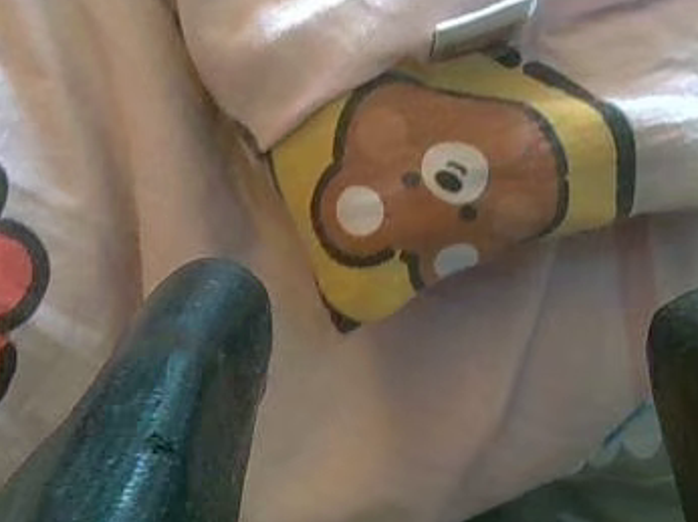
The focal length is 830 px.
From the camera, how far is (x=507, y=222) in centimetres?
16.2

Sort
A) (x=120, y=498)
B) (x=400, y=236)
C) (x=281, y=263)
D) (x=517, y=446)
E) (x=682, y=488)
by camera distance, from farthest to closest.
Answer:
(x=517, y=446) > (x=281, y=263) > (x=400, y=236) > (x=682, y=488) > (x=120, y=498)

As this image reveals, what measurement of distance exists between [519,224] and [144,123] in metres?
0.086

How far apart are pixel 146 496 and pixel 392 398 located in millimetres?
130

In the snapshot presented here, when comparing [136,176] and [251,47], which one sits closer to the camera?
[251,47]

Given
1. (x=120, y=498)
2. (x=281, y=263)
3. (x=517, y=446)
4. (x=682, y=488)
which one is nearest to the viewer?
(x=120, y=498)

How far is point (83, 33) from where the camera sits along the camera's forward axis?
0.621 feet

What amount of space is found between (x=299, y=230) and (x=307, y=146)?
1.8 centimetres

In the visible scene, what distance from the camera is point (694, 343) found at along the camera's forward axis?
0.089 metres

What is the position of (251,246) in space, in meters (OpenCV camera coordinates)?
(-0.022, -0.003, 0.183)

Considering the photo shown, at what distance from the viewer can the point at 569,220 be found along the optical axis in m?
0.166

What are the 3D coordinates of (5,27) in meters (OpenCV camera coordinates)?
(-0.080, -0.054, 0.193)

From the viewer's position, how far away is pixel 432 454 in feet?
0.637

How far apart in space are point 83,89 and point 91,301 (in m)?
0.048

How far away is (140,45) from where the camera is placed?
184mm

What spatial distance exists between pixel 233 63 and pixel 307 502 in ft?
0.332

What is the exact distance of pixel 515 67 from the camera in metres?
0.167

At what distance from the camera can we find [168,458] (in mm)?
64

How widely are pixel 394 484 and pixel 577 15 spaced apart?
11.5 centimetres

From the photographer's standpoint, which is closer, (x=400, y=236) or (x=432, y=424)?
(x=400, y=236)

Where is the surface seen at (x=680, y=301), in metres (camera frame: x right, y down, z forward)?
(0.041, 0.005, 0.098)

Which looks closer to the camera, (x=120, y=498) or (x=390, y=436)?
(x=120, y=498)

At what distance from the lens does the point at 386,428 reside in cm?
18.9
